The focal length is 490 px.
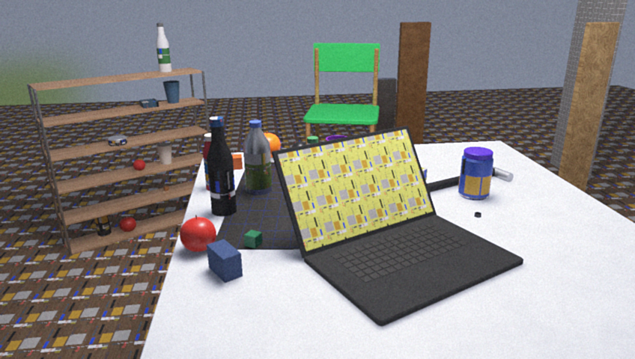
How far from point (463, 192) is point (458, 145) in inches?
18.33

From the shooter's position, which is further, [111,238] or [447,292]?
[111,238]

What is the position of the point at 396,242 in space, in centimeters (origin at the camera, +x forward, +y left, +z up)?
(100.0, -16.2, -13.0)

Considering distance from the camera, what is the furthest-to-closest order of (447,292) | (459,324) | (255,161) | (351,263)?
(255,161) > (351,263) > (447,292) > (459,324)

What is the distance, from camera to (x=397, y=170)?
3.620 feet

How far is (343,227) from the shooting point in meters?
1.005

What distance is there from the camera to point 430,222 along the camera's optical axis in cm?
108.7

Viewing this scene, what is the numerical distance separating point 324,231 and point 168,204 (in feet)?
6.770

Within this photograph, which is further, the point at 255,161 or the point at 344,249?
the point at 255,161

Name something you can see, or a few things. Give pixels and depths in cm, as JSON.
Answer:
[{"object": "laptop", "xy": [380, 225], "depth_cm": 104.8}, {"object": "box", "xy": [225, 260], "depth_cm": 87.4}, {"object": "jar", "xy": [475, 173], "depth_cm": 119.6}, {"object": "cube", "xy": [253, 238], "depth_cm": 99.6}]

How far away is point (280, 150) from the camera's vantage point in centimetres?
98.2

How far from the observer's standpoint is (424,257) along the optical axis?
37.13 inches

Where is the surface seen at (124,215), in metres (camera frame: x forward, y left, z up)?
(2.719, 1.079, -0.199)

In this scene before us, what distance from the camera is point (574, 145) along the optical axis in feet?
7.961

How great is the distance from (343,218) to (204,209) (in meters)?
0.378

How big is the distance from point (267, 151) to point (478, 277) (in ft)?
1.993

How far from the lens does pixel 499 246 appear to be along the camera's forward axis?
984 millimetres

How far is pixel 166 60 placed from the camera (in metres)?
2.395
